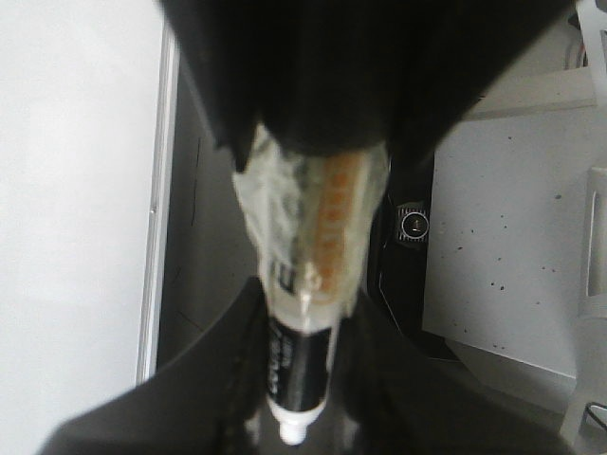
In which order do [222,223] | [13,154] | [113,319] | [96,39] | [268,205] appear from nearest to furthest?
[268,205] < [13,154] < [96,39] < [113,319] < [222,223]

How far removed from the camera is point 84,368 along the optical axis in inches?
13.41

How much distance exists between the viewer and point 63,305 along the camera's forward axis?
0.32m

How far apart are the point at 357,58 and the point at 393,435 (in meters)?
0.05

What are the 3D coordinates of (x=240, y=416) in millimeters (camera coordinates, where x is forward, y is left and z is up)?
(72, 10, -32)

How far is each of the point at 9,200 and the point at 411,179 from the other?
744 mm

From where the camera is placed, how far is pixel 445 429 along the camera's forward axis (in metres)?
0.06

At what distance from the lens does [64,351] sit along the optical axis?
326 millimetres

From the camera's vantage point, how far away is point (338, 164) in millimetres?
70

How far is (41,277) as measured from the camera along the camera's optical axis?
1.016ft

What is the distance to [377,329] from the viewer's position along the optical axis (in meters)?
0.09

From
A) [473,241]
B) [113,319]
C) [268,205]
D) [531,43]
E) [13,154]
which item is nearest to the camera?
[531,43]

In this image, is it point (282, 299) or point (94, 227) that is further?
point (94, 227)

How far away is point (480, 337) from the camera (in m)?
0.66

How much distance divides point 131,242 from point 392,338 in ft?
1.04

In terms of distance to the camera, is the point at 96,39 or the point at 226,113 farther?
the point at 96,39

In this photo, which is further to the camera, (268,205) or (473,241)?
(473,241)

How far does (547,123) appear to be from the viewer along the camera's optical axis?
1.854ft

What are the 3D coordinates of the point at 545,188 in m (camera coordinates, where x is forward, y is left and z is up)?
(0.557, -0.287, 0.022)

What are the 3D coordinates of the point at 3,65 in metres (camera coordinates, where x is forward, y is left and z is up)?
(0.283, 0.182, 0.085)

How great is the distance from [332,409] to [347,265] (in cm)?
3.9

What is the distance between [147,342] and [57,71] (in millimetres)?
219
